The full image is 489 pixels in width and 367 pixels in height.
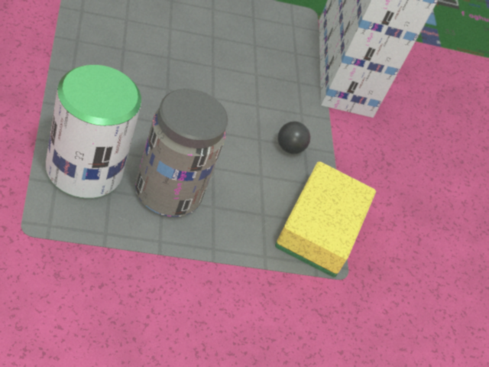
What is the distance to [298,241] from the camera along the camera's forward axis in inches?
32.79

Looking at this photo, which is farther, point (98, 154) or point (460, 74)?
point (460, 74)

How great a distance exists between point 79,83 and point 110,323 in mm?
210

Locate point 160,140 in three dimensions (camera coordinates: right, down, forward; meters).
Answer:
(-0.075, -0.038, 0.771)

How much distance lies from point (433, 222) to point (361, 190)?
4.08 inches

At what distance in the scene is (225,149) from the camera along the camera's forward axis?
3.015 feet

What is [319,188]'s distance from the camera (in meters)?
0.871

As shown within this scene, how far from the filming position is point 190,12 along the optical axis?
1.048m

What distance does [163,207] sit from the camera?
0.825 metres

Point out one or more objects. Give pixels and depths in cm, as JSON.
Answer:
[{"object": "jar", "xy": [181, 152], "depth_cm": 76.7}, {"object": "sponge", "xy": [326, 219], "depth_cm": 84.6}]

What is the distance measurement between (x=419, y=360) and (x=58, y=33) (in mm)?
516

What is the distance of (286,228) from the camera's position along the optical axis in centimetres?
82.8

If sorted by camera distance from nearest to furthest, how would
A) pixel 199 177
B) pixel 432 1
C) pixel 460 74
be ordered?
pixel 199 177
pixel 432 1
pixel 460 74

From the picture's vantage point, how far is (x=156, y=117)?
2.571 feet

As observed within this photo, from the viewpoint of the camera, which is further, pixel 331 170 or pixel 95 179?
pixel 331 170

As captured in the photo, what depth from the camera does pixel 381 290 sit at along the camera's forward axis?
33.69 inches

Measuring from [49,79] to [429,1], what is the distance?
1.316ft

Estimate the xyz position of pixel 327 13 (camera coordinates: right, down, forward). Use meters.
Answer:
(0.102, -0.208, 1.070)
